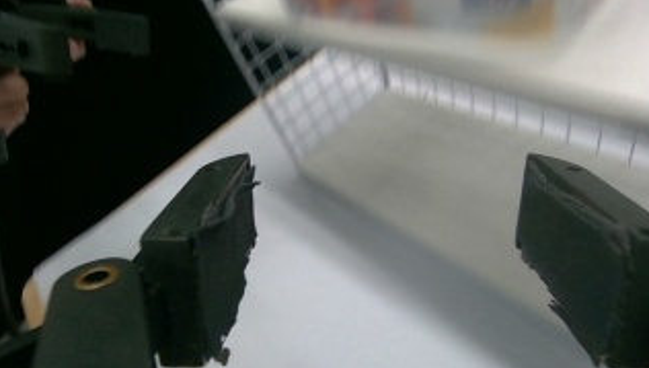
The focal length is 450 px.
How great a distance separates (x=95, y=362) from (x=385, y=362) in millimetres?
304

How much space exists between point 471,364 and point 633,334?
0.862 feet

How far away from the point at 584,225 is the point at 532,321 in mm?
271

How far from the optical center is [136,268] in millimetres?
69

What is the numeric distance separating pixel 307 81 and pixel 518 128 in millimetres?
297

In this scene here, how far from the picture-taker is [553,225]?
0.082 m

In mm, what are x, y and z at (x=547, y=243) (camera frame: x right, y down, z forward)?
(43, 12, 85)

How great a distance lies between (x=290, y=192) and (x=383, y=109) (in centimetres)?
14.6

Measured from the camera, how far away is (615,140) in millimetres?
381

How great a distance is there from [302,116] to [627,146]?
1.153 ft

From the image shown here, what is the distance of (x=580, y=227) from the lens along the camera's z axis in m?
0.074

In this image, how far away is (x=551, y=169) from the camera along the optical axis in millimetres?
87

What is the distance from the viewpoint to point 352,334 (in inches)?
13.83

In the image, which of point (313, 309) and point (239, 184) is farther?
point (313, 309)

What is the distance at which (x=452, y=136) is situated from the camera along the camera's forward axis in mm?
453

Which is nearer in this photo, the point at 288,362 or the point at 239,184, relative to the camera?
the point at 239,184

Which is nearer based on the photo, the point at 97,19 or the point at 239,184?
the point at 239,184

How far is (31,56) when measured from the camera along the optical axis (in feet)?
0.732

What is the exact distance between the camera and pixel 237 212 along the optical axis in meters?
0.087

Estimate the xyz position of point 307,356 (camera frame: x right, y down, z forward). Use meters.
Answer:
(-0.013, 0.133, 0.352)

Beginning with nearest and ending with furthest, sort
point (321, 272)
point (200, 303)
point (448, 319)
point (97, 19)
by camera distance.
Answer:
1. point (200, 303)
2. point (97, 19)
3. point (448, 319)
4. point (321, 272)

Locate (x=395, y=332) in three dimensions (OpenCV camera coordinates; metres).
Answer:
(0.054, 0.112, 0.341)

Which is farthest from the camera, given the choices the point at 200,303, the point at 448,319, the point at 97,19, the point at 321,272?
the point at 321,272
